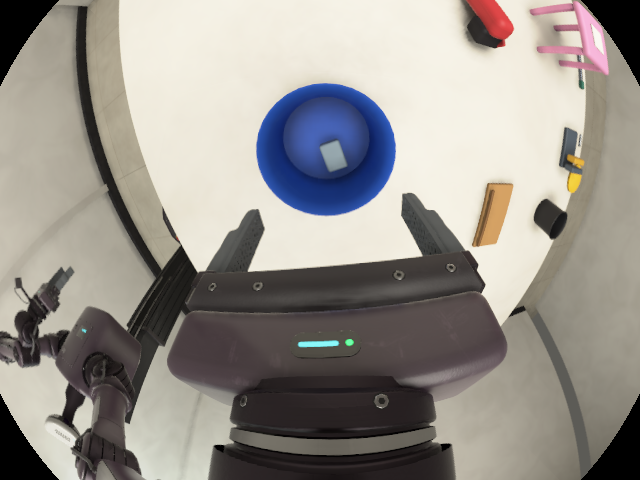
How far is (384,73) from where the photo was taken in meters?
0.273

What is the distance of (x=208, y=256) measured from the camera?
0.522 metres

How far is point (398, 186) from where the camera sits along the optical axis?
0.396 meters

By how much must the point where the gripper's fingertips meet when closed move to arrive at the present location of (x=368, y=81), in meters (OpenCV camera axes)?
(0.073, -0.244, 0.122)

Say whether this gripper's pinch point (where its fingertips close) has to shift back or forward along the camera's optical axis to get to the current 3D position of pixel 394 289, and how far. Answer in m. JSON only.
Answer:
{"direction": "back", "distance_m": 0.097}

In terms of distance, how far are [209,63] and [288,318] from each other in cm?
43.9

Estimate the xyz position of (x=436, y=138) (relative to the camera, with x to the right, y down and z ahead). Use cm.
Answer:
(22.1, -19.2, 33.2)

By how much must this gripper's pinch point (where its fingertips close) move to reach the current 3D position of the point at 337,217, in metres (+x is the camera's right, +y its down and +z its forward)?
(0.028, -0.025, 0.281)

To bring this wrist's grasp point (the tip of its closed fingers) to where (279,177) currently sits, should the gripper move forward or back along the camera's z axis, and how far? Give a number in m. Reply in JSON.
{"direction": "forward", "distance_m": 0.127}

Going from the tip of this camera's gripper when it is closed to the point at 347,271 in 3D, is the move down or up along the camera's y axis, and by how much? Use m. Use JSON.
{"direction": "down", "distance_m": 0.033}

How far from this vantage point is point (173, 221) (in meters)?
0.459

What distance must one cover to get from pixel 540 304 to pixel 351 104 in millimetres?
3873

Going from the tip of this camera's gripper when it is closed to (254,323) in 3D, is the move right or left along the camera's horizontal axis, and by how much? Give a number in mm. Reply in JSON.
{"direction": "left", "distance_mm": 28}

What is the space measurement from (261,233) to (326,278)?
104 mm

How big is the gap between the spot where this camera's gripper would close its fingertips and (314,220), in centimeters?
28.9

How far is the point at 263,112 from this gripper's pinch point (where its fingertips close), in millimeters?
279

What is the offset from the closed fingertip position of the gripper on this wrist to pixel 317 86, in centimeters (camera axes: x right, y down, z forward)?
(-1.1, -14.9, 3.3)

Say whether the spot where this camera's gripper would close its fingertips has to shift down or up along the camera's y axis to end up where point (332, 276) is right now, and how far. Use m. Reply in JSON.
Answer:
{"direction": "down", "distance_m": 0.035}

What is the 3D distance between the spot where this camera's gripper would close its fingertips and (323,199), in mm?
155

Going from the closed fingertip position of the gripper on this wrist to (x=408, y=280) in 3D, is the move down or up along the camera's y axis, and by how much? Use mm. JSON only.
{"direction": "down", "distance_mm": 36}
